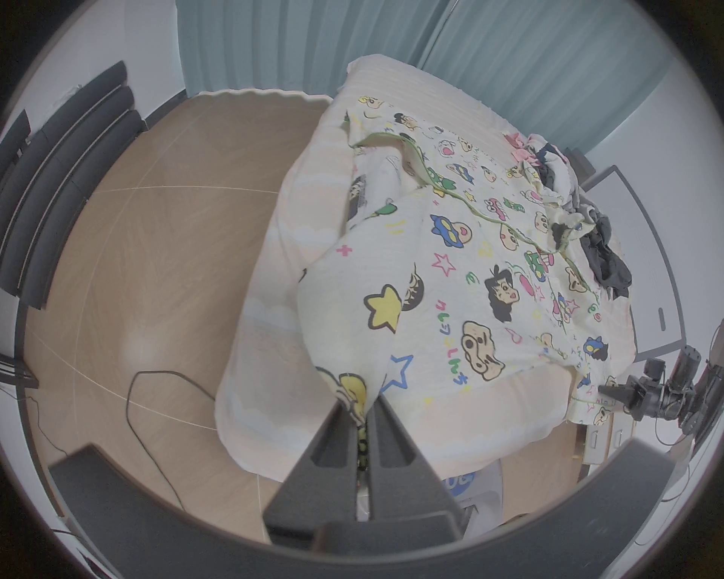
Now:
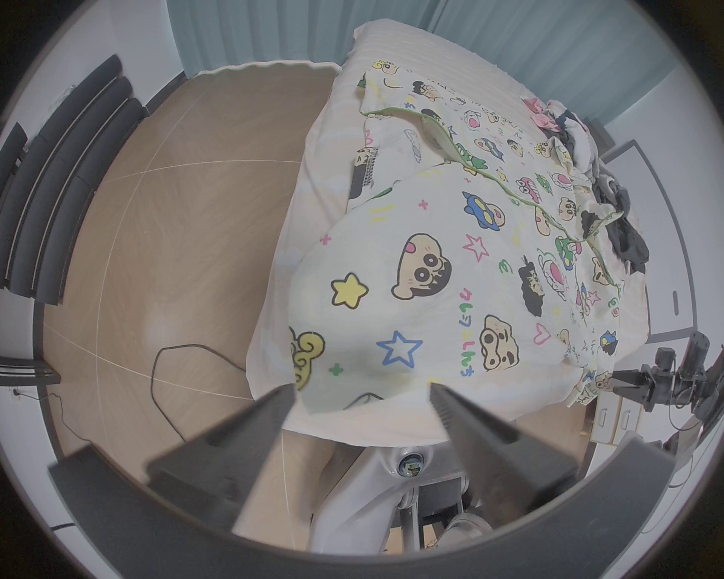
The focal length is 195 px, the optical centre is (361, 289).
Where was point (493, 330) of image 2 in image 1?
moved
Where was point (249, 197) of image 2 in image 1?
[233, 226]
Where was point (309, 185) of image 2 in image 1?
[274, 231]
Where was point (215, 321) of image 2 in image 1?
[192, 350]
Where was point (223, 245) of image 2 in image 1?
[205, 273]
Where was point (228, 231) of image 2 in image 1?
[211, 259]
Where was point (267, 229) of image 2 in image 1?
[249, 260]
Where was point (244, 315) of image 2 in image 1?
[221, 345]
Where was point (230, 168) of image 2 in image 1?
[218, 195]
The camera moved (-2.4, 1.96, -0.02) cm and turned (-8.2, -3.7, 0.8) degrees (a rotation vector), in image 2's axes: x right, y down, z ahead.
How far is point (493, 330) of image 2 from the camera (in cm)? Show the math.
In image 1: it moved, so can't triangulate
Depth by eye ≈ 12.6 cm
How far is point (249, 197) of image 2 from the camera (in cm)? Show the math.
In image 1: (233, 226)
Lens distortion: too large to triangulate
Depth by eye ≈ 57.1 cm
